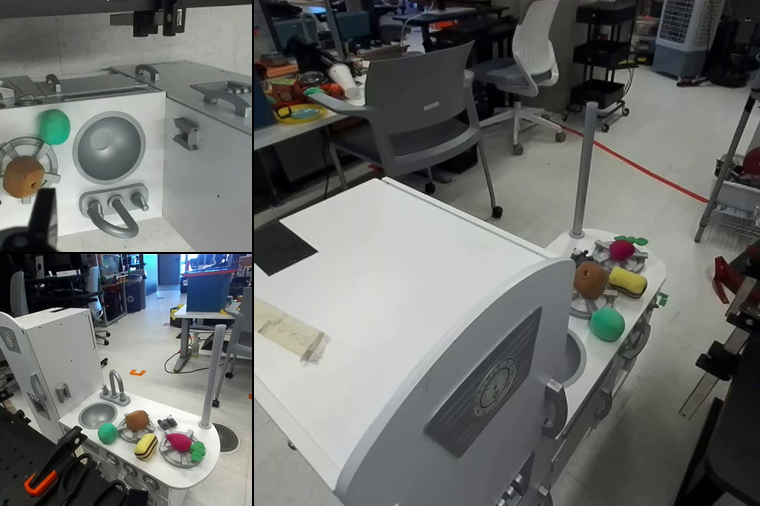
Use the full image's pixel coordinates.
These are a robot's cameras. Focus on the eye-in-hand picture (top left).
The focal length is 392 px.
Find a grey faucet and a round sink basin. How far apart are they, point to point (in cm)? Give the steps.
Grey faucet: at (117, 231), depth ≈ 79.9 cm
Round sink basin: at (109, 154), depth ≈ 86.1 cm
Offset across the image ≈ 15.9 cm
Depth offset = 86.1 - 79.9 = 6.2 cm
Straight-line distance = √(offset across the image² + depth offset²) = √(15.9² + 6.2²) = 17.1 cm
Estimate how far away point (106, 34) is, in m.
1.21
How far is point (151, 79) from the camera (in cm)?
97.0
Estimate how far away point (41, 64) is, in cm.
118.8
